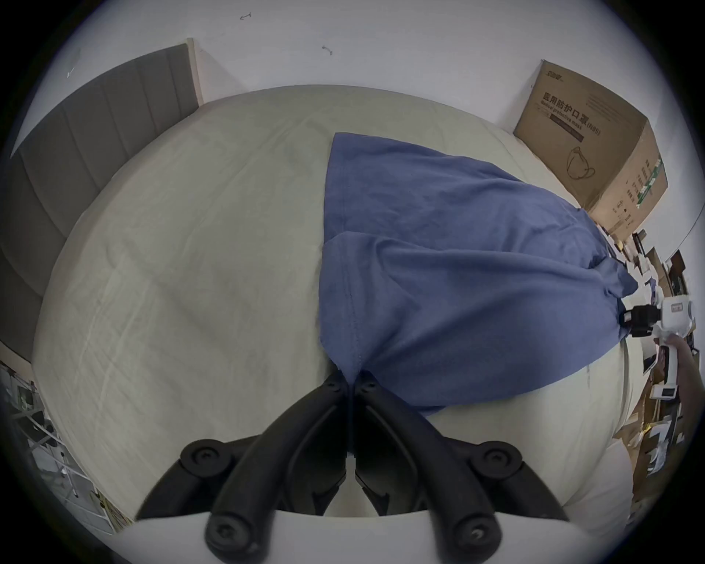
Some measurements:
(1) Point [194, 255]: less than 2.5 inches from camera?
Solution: No
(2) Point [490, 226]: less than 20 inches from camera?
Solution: Yes
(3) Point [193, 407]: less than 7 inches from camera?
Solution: Yes
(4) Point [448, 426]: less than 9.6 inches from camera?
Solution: Yes
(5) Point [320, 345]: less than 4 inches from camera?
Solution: No
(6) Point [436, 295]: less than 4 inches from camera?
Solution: No
